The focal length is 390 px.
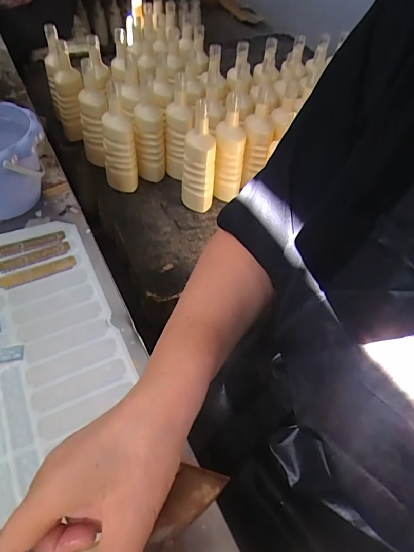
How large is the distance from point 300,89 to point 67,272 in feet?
2.549

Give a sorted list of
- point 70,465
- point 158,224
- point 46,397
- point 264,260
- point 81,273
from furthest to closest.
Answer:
point 158,224
point 81,273
point 46,397
point 264,260
point 70,465

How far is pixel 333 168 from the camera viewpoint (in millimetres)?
264

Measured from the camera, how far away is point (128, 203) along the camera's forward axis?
3.389ft

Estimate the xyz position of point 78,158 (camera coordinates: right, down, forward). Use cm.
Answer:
(-40.1, -36.8, 122.2)

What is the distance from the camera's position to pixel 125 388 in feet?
1.326

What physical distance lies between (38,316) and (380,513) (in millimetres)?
384

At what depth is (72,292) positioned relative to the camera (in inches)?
18.91

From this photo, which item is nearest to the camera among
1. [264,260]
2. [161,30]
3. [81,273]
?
[264,260]

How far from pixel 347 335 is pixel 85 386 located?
0.271m

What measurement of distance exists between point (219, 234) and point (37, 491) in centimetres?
25.9

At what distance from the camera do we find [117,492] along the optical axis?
0.218 meters

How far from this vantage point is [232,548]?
319 mm

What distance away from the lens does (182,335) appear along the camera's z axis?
0.949 feet

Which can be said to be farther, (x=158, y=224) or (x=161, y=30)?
(x=161, y=30)

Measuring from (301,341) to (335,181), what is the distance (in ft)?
0.390

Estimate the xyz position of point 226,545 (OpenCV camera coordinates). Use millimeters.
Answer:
(16, 220, 320)

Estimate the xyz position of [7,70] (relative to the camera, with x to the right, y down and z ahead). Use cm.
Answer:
(-43.9, -45.3, 86.2)

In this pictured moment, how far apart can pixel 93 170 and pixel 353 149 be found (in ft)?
3.716

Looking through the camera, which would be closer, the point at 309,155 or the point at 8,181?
the point at 309,155

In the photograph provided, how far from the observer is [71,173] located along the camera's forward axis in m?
1.250

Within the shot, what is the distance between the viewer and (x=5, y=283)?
482 millimetres

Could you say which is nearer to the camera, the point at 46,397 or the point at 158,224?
the point at 46,397
